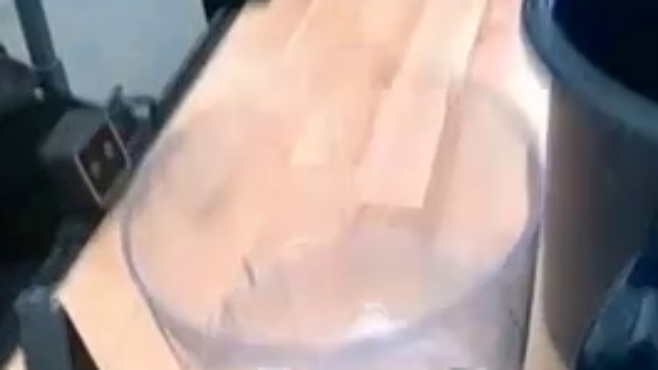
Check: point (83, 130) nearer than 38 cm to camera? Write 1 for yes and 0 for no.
0
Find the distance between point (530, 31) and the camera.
16 cm
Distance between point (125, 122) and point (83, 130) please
5 cm
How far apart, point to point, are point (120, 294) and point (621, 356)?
36 cm
